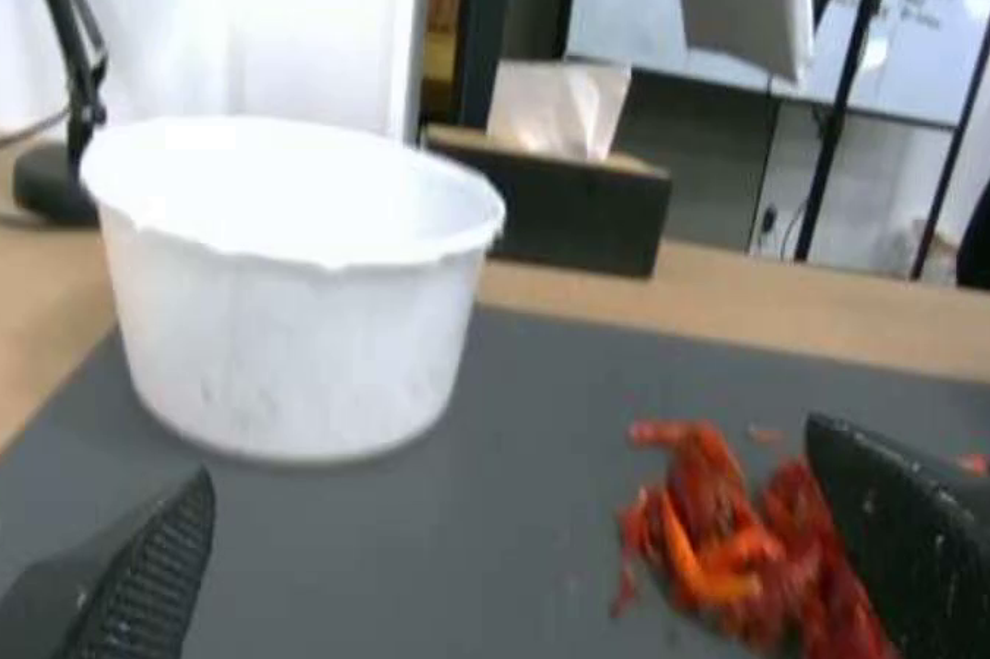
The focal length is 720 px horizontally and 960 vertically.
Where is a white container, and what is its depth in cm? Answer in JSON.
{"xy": [308, 341], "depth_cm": 31.1}
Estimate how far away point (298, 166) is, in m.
0.488
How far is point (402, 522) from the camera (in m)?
0.331
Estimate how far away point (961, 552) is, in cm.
8.9
